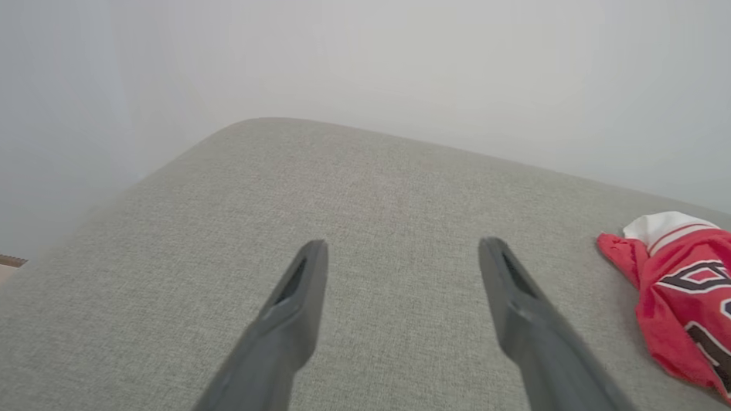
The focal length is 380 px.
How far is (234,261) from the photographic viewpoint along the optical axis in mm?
287

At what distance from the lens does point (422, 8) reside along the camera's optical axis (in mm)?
534

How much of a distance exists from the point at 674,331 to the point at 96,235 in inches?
16.20

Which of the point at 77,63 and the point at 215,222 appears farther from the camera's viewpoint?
the point at 77,63

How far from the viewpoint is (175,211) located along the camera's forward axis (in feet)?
1.08

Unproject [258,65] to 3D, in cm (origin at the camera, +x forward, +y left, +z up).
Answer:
(62.5, 17.2, 22.7)

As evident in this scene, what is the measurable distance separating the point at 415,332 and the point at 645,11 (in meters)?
0.58

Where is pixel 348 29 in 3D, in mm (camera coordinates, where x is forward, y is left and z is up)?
(569, 25, 266)

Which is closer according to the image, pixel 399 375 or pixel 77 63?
pixel 399 375

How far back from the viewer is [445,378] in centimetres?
22.6

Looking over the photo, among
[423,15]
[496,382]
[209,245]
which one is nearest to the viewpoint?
[496,382]

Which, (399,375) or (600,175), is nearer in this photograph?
(399,375)

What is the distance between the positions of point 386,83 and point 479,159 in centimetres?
25.4

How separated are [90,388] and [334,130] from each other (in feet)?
1.10

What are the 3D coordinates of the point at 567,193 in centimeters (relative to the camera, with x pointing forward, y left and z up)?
(36.8, -20.7, 1.2)

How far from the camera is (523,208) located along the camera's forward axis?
0.34 m

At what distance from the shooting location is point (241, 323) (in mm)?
249

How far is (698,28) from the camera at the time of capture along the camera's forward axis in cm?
49.3

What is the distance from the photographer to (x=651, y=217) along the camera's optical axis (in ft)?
1.00

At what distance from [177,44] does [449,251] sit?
1.902 ft

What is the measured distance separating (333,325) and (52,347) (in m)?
0.16

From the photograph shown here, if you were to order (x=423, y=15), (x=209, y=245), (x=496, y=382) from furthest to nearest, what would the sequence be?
(x=423, y=15) > (x=209, y=245) > (x=496, y=382)

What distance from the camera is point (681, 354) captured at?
21.8 centimetres
